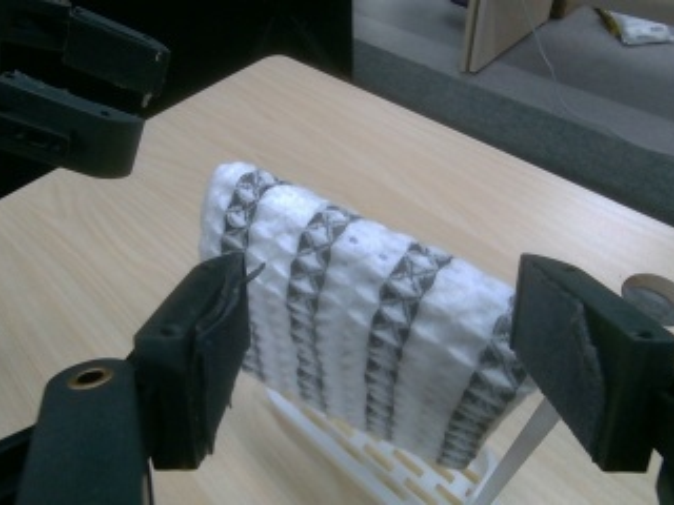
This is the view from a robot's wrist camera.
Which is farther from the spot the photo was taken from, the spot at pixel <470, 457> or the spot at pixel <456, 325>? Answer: The spot at pixel <470, 457>
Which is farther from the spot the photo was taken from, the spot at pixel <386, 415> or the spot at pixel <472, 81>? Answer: The spot at pixel <472, 81>
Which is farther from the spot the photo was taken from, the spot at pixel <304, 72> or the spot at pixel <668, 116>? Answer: The spot at pixel <668, 116>
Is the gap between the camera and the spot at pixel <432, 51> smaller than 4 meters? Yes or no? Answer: Yes
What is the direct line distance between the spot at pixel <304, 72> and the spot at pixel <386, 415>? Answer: 0.519 meters
